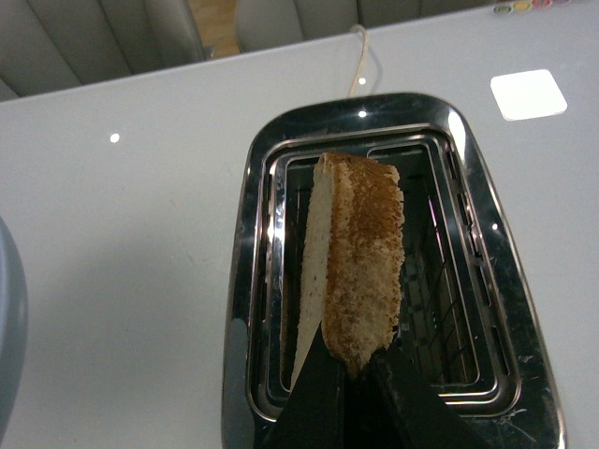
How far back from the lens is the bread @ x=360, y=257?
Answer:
3.3 in
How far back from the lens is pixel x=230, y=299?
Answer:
8.1 in
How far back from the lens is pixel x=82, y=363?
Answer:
16.2 in
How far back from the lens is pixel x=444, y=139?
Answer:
9.2 in
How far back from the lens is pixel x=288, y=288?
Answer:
8.0 in
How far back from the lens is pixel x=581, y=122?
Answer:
17.7 in
